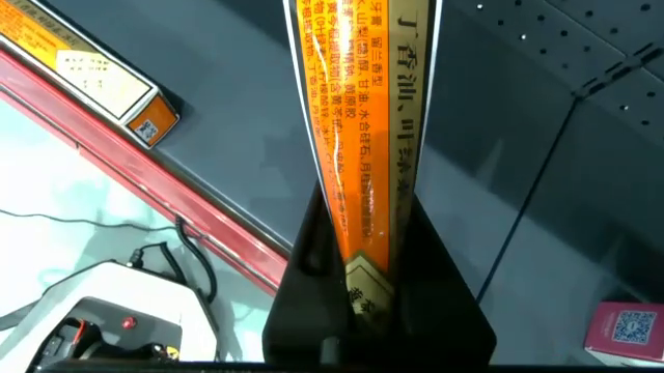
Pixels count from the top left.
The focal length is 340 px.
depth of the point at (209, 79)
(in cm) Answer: 28.7cm
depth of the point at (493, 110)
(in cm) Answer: 32.1cm
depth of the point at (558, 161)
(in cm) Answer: 31.7cm
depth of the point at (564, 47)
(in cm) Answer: 32.7cm
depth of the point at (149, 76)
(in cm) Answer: 28.0cm
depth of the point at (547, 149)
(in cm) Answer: 31.9cm
